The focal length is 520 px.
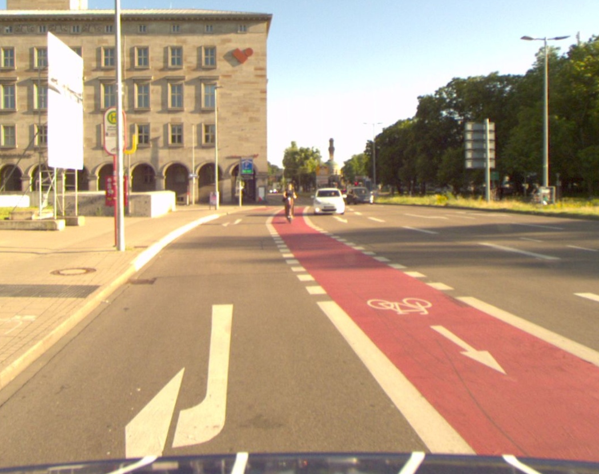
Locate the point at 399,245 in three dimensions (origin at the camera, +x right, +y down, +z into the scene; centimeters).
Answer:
(258, 17, 1448)

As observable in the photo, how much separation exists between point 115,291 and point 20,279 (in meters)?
2.00

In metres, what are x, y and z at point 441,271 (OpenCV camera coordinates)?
(2.61, 0.61, 10.32)

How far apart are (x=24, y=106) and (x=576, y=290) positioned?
2218 inches

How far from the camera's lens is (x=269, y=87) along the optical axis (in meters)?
54.6

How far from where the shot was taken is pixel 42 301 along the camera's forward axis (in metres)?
7.22

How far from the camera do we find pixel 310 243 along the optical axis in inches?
593

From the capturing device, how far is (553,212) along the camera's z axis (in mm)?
23193

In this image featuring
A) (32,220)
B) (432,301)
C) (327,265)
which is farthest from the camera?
(32,220)

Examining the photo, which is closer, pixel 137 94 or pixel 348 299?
pixel 348 299

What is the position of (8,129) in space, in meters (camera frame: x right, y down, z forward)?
(-31.44, -11.49, 51.95)

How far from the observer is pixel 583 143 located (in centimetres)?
6129

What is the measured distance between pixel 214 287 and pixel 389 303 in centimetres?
304

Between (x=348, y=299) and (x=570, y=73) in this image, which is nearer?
(x=348, y=299)

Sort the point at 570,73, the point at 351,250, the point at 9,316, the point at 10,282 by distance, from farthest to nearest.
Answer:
the point at 570,73
the point at 351,250
the point at 10,282
the point at 9,316

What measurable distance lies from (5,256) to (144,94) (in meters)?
45.4

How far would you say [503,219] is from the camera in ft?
73.0

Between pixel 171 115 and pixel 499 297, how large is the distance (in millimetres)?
50366

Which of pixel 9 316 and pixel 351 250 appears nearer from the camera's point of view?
pixel 9 316

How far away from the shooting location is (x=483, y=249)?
13.4 meters

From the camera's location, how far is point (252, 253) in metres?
13.4

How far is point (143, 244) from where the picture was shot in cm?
1398

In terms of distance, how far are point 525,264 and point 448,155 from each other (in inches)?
2651
